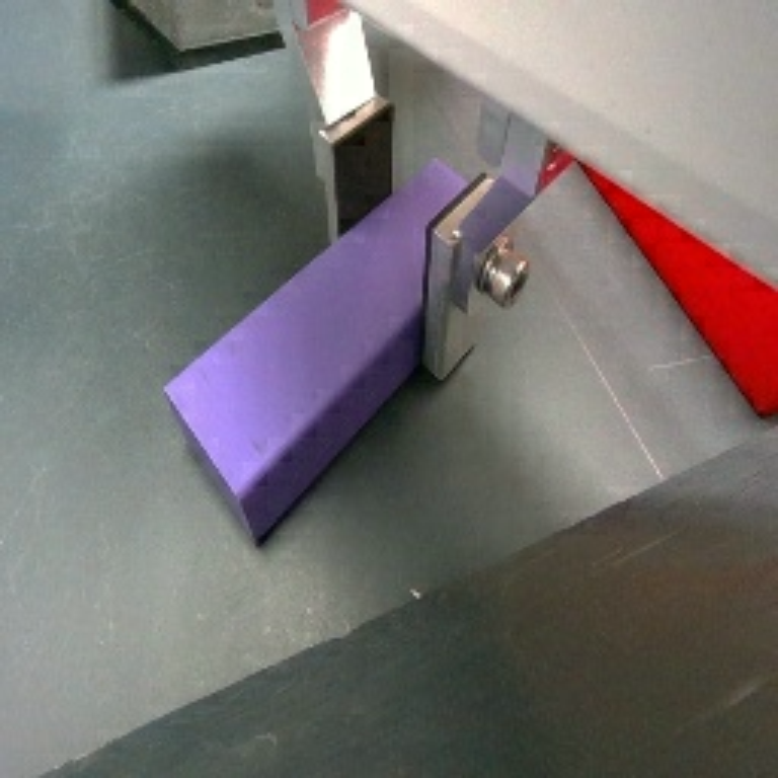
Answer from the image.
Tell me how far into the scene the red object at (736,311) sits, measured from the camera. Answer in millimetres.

approximately 138 mm

